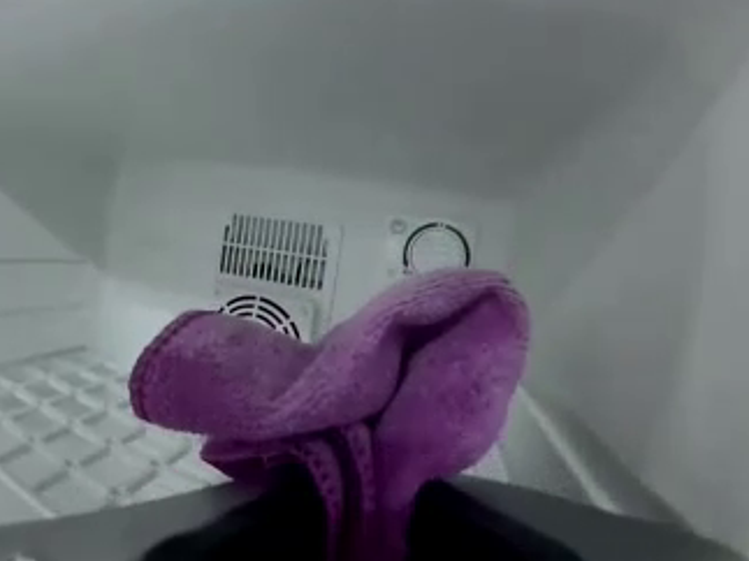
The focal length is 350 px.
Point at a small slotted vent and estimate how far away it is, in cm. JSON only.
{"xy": [263, 251], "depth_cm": 23.7}
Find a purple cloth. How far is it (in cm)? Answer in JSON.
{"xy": [397, 399], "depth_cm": 9.0}
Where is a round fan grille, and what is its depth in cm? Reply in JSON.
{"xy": [253, 307], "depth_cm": 24.3}
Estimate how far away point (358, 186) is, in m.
0.221
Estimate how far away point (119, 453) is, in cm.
14.9
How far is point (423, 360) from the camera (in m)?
0.093
